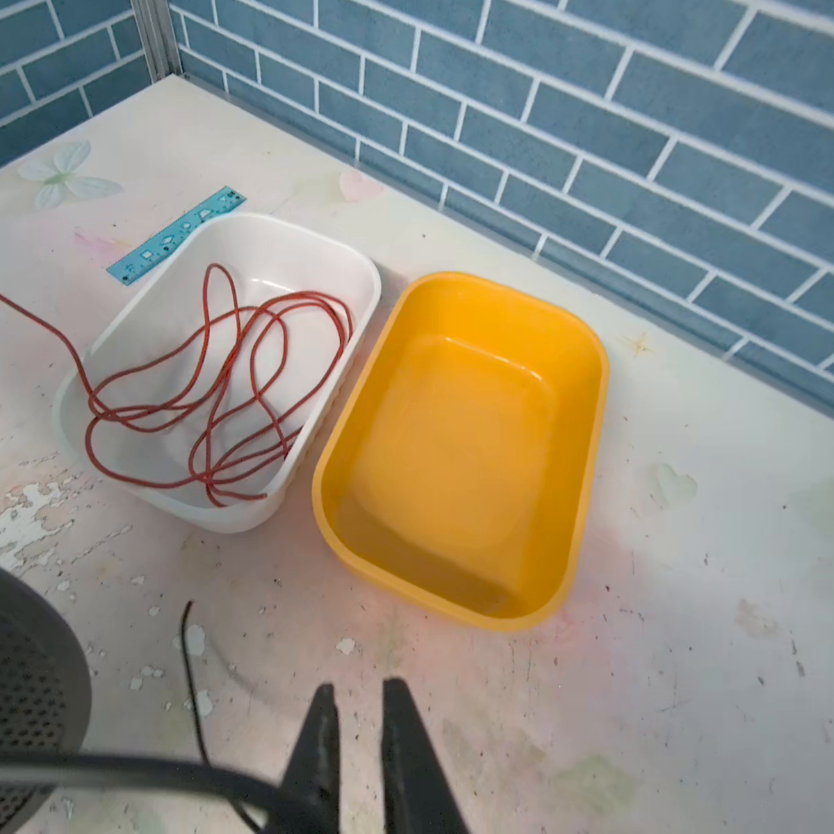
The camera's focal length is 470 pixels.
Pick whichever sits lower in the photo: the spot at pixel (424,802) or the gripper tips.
the spot at pixel (424,802)
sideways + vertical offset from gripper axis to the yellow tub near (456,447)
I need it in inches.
right: 3.4 in / down: 3.6 in
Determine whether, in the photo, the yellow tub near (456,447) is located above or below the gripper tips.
above
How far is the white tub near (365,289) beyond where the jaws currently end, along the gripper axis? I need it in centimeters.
33.9 cm
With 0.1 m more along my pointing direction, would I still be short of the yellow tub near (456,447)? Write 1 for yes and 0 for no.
1
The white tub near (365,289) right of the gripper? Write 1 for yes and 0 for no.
1
